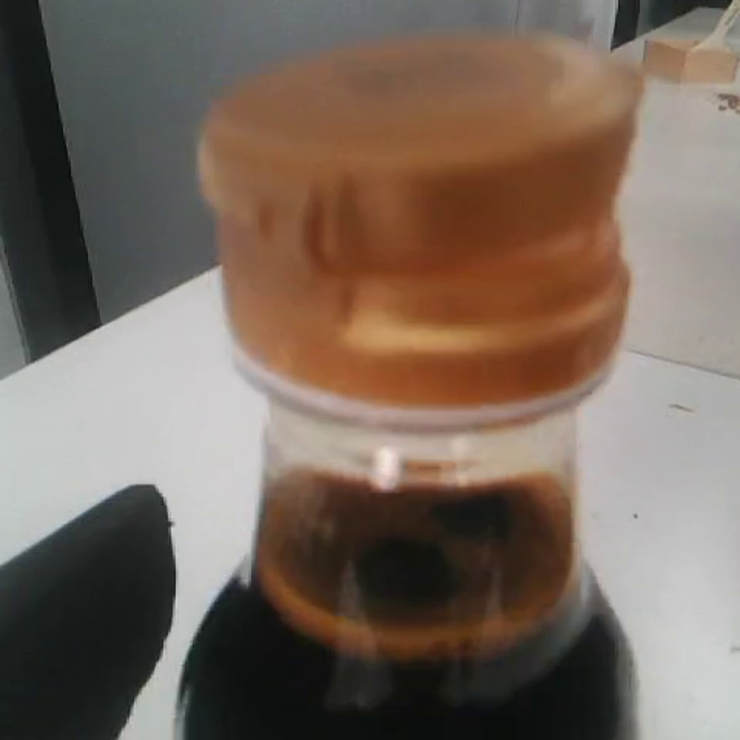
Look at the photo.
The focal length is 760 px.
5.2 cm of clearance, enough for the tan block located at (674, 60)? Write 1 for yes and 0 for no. 0
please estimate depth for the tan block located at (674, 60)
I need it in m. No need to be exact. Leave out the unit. 1.32
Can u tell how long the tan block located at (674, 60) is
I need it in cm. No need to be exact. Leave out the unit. 16
